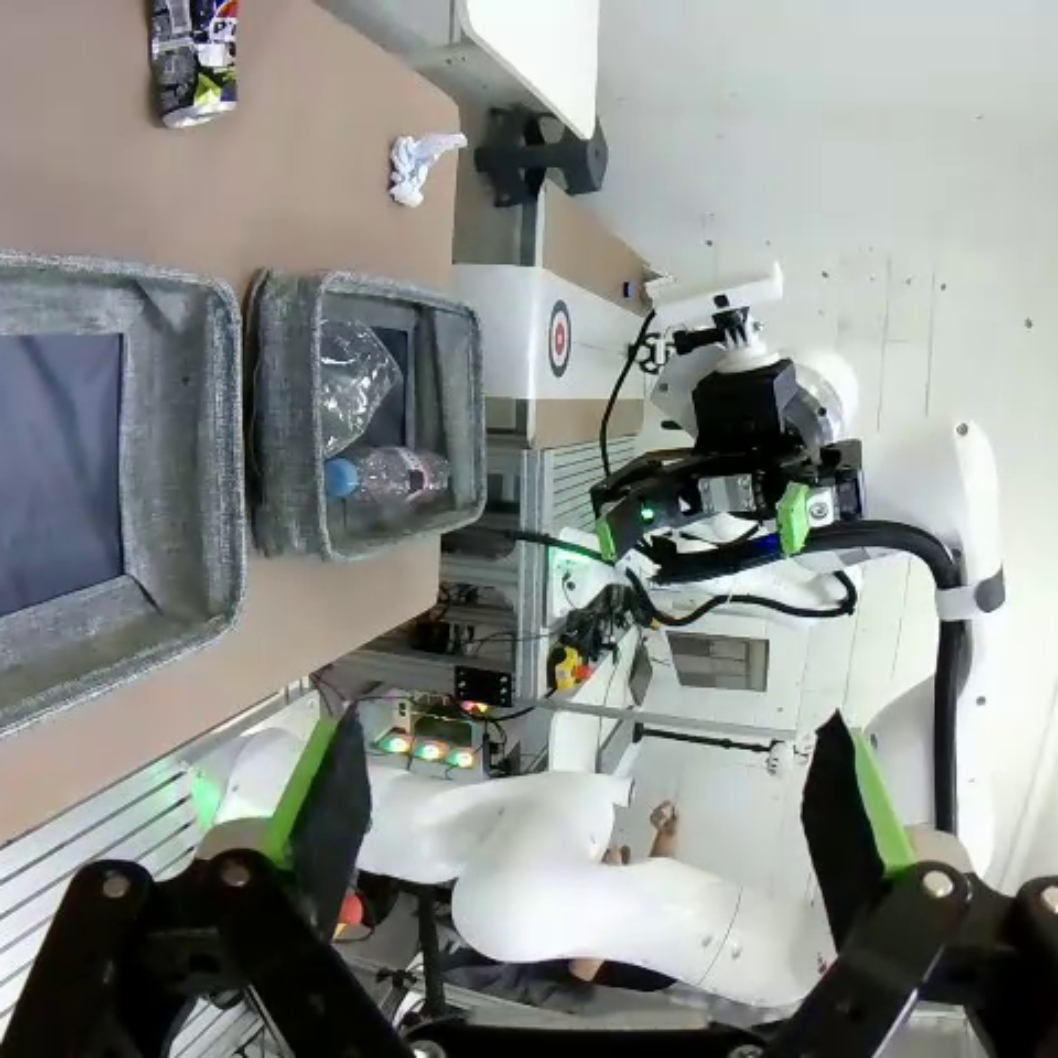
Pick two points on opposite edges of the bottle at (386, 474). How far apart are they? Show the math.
Real size ≈ 5.0 cm
Endpoints: (386, 448), (386, 503)
Size in pixels = 503 − 448 = 55 px
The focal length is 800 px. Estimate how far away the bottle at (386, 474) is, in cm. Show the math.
Depth = focal length × real size ÷ size in pixels = 800 × 5.0 ÷ 55 = 72.7 cm
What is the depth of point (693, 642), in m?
2.747
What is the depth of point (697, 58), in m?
3.007
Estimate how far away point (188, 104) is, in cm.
41.9
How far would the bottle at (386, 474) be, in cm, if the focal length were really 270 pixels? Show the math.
Depth = focal length × real size ÷ size in pixels = 270 × 5.0 ÷ 55 = 24.5 cm
